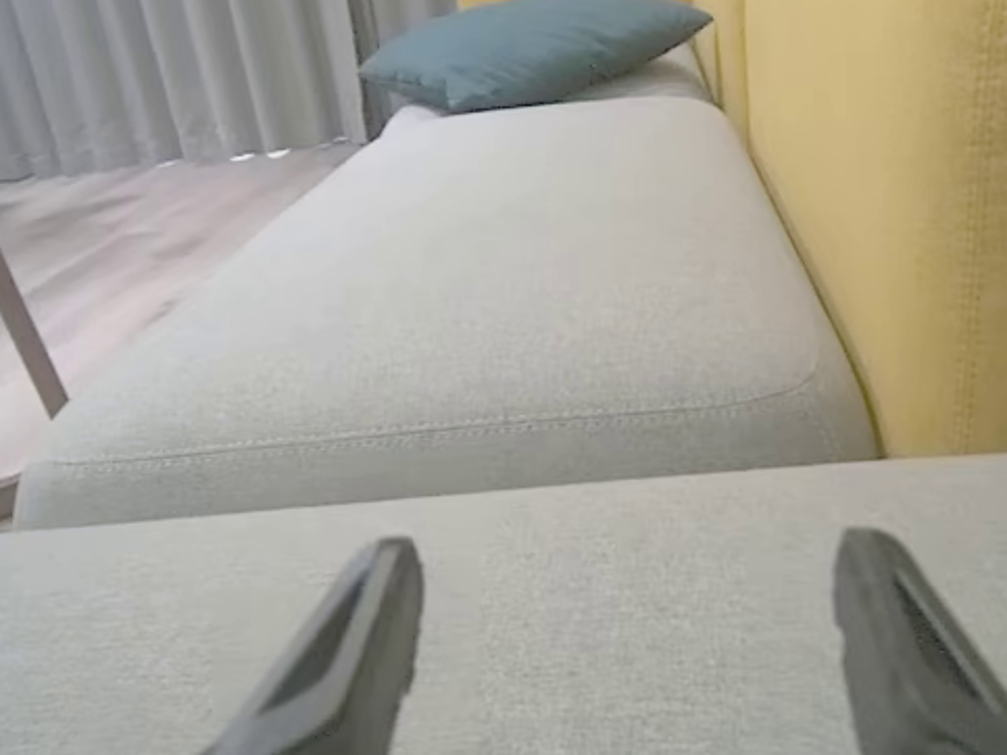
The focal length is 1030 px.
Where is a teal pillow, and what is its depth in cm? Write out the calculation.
Position in the image: (505, 55)
Edge pixels: (386, 89), (689, 5)
Size in pixels = sqrt((689 - 386)**2 + (89 - 5)**2) = 314 px
Physical size ~ 53.6 cm
Distance = focal length * physical size / size in pixels = 1030 * 53.6 / 314 = 175.8 cm
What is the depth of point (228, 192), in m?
3.145
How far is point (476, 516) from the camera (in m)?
0.436
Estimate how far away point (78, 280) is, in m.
2.414
